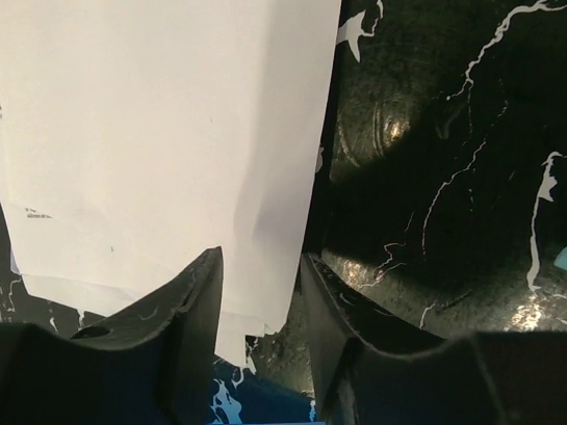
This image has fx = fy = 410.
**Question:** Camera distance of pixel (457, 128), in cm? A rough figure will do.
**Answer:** ~12 centimeters.

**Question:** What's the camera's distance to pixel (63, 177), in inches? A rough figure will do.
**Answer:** ~9 inches.

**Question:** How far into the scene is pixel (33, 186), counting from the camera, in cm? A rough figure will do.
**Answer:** ~25 centimeters.

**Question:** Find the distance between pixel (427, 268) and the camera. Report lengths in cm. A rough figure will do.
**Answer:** ~14 centimeters.

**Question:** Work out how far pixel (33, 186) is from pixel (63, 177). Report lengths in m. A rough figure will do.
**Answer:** ~0.04 meters.

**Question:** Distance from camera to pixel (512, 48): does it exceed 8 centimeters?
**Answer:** Yes.

